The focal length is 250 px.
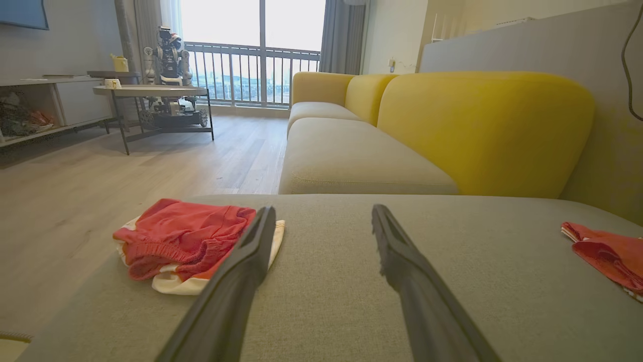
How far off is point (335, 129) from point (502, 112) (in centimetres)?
77.2

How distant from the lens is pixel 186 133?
8.202 feet

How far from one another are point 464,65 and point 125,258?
162.3cm

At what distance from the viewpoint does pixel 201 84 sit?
374.9 centimetres

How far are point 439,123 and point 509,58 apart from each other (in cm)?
44.6

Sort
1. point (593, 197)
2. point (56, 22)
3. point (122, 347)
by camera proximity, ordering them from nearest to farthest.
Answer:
point (122, 347) → point (593, 197) → point (56, 22)

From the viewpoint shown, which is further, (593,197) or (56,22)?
(56,22)

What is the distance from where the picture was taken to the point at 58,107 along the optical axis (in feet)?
5.76

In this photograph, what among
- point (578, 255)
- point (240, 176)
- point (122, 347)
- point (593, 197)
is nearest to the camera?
point (122, 347)

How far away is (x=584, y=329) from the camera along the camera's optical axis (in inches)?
10.03

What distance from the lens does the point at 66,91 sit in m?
1.81

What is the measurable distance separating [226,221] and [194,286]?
0.11m

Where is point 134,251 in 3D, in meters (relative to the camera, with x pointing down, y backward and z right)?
(0.068, -0.275, -0.215)

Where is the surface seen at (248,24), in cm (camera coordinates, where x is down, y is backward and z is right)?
(-245.8, -353.6, -106.9)

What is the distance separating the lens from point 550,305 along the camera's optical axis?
28.0 centimetres

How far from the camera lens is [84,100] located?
6.491ft

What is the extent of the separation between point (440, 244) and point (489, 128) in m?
0.54

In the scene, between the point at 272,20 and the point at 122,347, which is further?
the point at 272,20

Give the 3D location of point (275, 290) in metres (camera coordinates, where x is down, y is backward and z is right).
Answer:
(0.113, -0.281, -0.054)

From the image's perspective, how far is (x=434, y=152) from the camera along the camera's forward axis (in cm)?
98.9

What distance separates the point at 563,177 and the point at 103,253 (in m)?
1.58

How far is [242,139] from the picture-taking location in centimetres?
246.5

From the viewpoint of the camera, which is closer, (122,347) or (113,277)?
(122,347)
